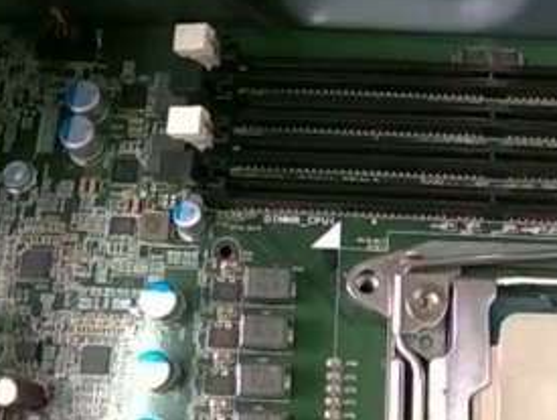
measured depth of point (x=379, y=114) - 19 cm
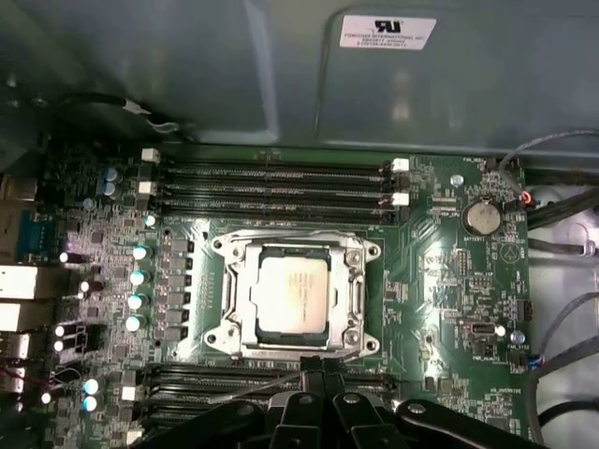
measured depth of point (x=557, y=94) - 16 cm
